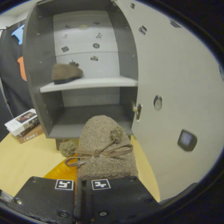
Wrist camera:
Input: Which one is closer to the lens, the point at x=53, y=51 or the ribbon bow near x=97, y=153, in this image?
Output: The ribbon bow near x=97, y=153 sits closer.
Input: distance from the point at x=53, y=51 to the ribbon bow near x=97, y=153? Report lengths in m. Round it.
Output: approx 0.55 meters
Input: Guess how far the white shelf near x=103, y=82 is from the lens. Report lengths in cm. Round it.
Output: Roughly 29 centimeters.
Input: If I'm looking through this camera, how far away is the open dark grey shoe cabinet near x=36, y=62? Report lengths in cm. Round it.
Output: The camera is 23 centimeters from the open dark grey shoe cabinet near x=36, y=62.
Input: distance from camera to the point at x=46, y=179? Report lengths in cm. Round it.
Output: Around 5 centimeters.
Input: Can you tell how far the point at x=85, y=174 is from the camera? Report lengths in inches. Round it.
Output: The camera is 3 inches from the point at x=85, y=174.
